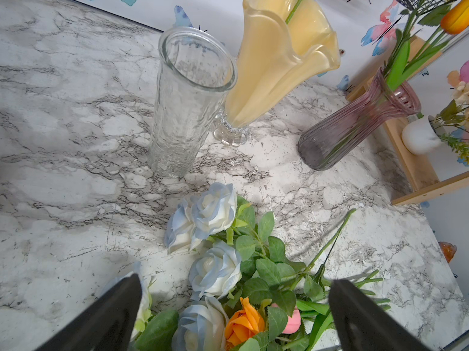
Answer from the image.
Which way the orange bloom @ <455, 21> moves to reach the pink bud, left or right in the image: left.
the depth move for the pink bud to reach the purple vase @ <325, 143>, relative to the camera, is farther
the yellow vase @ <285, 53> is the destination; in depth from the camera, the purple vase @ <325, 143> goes closer
